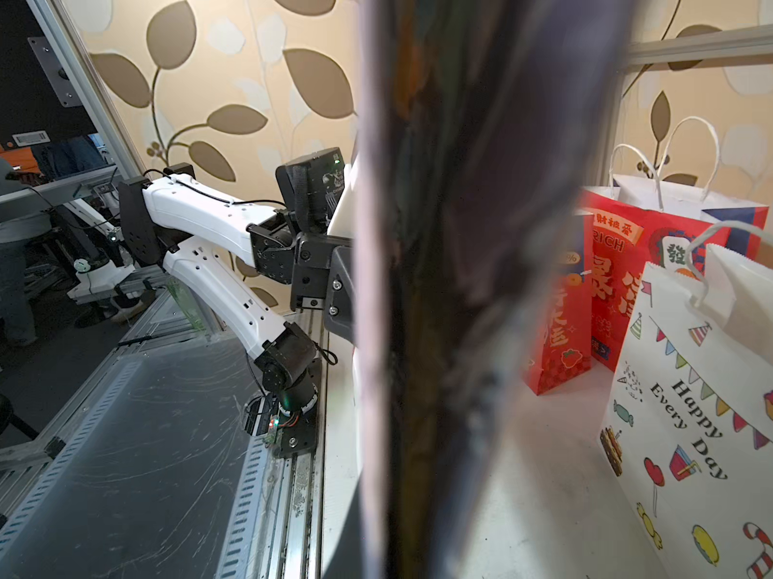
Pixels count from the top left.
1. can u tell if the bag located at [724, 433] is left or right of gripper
Right.
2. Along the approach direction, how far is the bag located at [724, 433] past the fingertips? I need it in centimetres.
10.4 centimeters.
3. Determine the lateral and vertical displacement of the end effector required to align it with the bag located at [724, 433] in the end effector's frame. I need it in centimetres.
Right 24.1 centimeters and down 10.8 centimeters.
